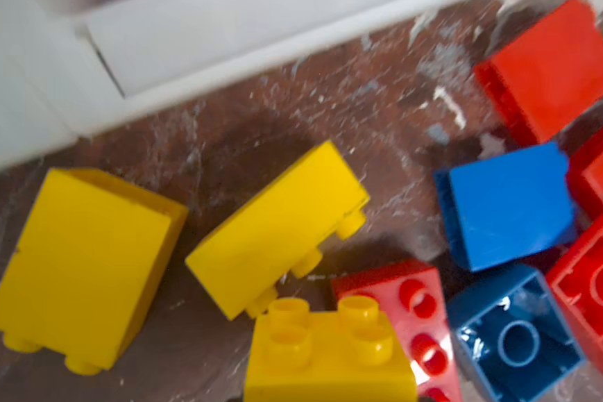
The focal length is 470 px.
Would a leftward swipe starting at the yellow lego seen at 329,387, as seen by the camera, head toward the red lego seen at 551,75? Answer: No.
After a 90-degree counterclockwise rotation of the image, is the red lego seen at 551,75 positioned below or above the glossy yellow studded brick seen at 264,242? Answer: Above.
A robot reported the yellow lego seen at 329,387 as the more distant object compared with the glossy yellow studded brick seen at 264,242. Was that report accurate? Answer: No.
To tow the glossy yellow studded brick seen at 264,242 farther from the blue lego seen at 518,349, which way should the robot drag it, right or left? Answer: Left.
After turning the image 90 degrees counterclockwise, is the blue lego seen at 518,349 above or below the yellow lego seen at 329,387? Answer: Above.
